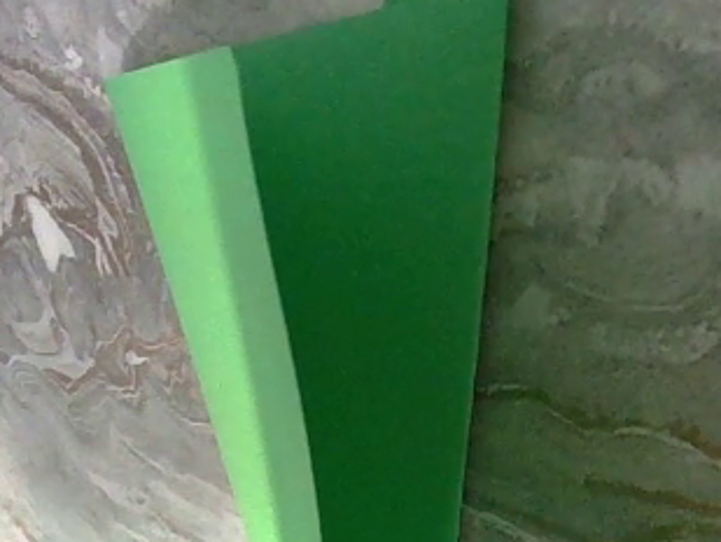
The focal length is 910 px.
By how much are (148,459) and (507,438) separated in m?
0.13

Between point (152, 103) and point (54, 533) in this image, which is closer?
point (152, 103)

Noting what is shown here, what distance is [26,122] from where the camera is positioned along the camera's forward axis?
0.616 feet

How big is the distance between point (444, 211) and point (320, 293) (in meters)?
0.01

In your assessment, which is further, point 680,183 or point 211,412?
point 211,412

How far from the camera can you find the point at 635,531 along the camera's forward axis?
0.317 ft

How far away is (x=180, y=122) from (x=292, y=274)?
0.04 m

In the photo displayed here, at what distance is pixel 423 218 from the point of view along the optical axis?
0.301 ft

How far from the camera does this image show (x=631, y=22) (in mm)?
76

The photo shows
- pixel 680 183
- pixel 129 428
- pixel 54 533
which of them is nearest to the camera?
pixel 680 183

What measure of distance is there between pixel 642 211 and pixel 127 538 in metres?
0.21

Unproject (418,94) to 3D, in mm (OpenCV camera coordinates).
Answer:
(5, -16, 86)

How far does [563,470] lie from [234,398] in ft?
0.22

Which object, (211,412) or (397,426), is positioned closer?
(397,426)

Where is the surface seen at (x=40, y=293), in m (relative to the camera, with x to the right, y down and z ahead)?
(-0.080, 0.006, 0.224)

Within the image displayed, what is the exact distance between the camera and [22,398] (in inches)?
11.10

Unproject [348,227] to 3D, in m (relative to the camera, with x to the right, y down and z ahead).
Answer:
(-0.001, -0.004, 0.091)

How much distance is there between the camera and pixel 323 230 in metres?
0.09

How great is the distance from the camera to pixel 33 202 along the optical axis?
20.3cm

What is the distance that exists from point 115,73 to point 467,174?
3.16 inches

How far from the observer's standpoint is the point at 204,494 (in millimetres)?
191

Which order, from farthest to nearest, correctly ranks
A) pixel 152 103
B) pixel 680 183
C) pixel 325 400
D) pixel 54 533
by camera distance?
pixel 54 533 > pixel 152 103 > pixel 325 400 > pixel 680 183

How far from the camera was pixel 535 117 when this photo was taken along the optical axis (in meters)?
0.09
